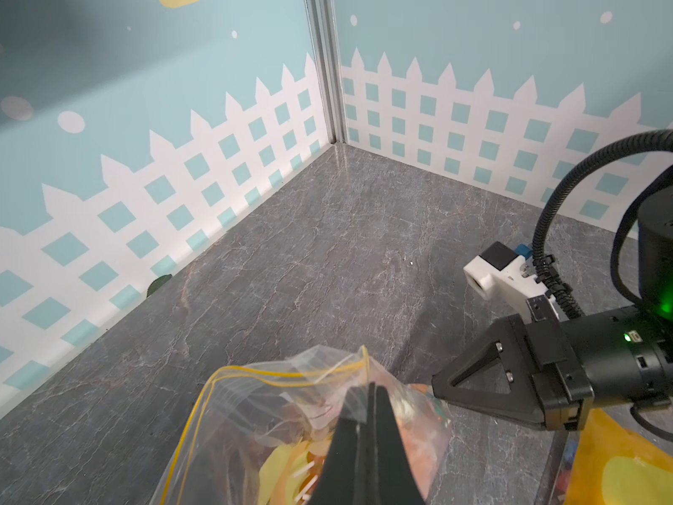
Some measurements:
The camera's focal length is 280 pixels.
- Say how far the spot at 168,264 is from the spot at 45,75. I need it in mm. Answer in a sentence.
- A straight line from the spot at 168,264 to the spot at 45,75 would be 249 mm long.
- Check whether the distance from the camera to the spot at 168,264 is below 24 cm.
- Nope
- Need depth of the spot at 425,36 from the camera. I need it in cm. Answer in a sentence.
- The z-distance from the camera to the spot at 425,36 is 41.7 cm.
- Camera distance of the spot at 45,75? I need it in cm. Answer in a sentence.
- Looking through the camera, the spot at 45,75 is about 30.5 cm away.
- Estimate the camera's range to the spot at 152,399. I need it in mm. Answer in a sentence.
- The spot at 152,399 appears at a camera distance of 334 mm.
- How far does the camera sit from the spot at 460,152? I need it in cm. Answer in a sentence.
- The distance between the lens and the spot at 460,152 is 49.8 cm.
